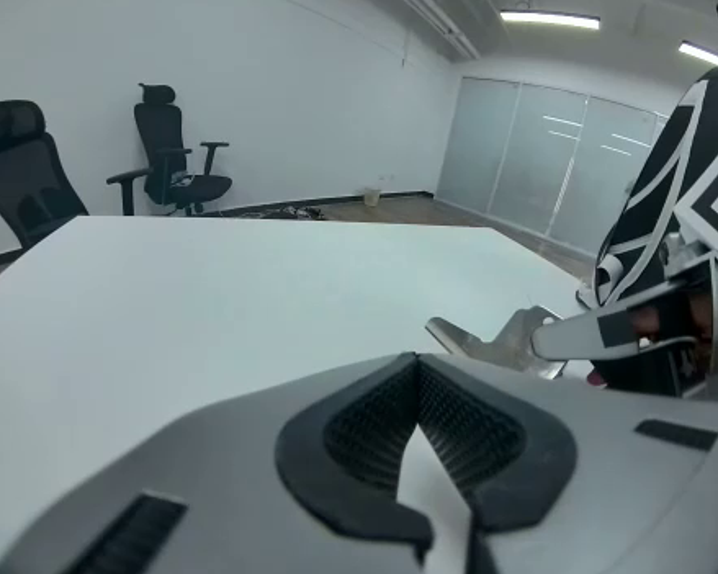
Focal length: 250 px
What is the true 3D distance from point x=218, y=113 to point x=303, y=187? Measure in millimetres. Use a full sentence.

The direct distance between point x=218, y=113 and point x=303, y=187 works out to 1152 mm.

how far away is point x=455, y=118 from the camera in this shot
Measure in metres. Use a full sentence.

Point x=455, y=118 appears at a camera distance of 3.331 m.

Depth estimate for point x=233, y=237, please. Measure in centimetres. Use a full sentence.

The range from the camera to point x=233, y=237 is 34.8 cm.

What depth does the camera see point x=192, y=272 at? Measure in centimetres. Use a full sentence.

In this image, the depth of point x=192, y=272 is roughly 27.1 cm.

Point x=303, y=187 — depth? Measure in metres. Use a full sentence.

The camera is separated from point x=303, y=187 by 2.607 m.

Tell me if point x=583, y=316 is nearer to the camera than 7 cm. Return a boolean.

False

